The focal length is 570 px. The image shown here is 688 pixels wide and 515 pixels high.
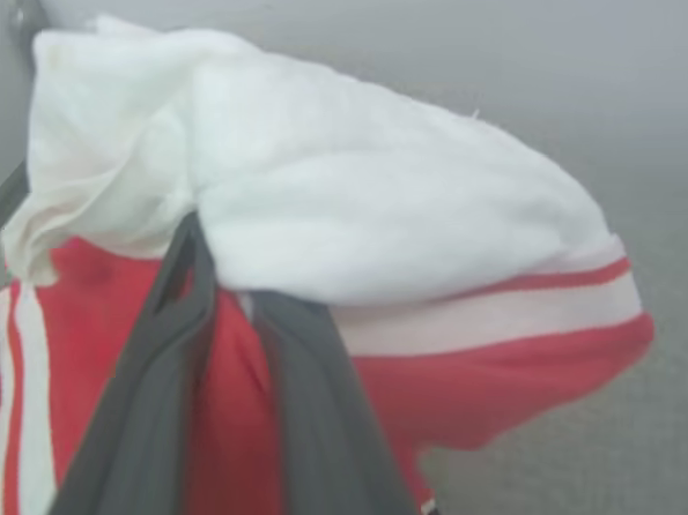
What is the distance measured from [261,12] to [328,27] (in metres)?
0.071

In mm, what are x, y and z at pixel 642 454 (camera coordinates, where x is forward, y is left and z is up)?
(260, -121, -80)

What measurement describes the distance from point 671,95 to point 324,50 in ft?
0.979

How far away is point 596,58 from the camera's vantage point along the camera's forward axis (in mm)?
468

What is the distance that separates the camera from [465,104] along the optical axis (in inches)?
21.39

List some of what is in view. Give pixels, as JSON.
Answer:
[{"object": "garment", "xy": [356, 192]}]

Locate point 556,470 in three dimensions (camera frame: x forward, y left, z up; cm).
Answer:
(25.2, -8.4, -8.4)

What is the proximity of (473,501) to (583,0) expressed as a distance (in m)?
0.372

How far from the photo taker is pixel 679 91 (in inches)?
18.53

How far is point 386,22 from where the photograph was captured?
1.645ft

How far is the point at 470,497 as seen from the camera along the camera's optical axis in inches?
9.56

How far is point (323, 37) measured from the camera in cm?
53.5

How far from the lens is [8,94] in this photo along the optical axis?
0.571 m

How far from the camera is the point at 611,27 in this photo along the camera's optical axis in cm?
44.5
